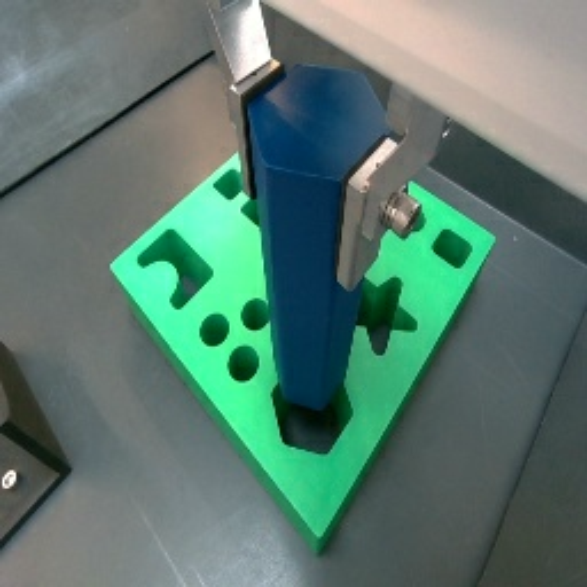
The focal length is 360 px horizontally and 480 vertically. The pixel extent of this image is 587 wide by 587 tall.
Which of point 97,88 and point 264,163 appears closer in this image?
point 264,163

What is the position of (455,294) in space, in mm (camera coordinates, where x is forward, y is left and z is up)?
(274, -129, -1)

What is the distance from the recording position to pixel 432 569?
0.235 m

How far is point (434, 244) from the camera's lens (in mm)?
312

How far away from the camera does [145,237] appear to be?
0.315 meters

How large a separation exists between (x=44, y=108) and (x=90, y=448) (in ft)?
1.124

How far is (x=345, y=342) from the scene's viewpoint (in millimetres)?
195

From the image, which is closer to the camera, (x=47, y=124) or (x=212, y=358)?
(x=212, y=358)

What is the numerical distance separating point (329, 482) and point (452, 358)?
0.153 metres

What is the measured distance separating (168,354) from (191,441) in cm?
5.6

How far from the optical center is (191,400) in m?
0.296

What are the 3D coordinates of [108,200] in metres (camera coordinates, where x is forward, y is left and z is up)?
(0.411, 0.206, 0.080)

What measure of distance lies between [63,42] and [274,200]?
484 mm

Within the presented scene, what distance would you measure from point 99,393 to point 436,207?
0.317 m

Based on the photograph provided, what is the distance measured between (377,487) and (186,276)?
22.5 centimetres

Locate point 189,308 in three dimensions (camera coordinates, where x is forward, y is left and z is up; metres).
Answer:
(0.278, 0.076, -0.009)

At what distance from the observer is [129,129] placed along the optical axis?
473 mm

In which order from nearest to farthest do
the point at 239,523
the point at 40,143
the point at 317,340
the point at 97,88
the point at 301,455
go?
the point at 317,340 < the point at 301,455 < the point at 239,523 < the point at 40,143 < the point at 97,88

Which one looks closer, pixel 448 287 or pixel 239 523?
pixel 239 523

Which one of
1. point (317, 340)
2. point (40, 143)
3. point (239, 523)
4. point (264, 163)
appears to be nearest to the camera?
point (264, 163)

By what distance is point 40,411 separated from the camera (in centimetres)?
28.7

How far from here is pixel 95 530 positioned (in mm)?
253

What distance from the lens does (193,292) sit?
0.347 m
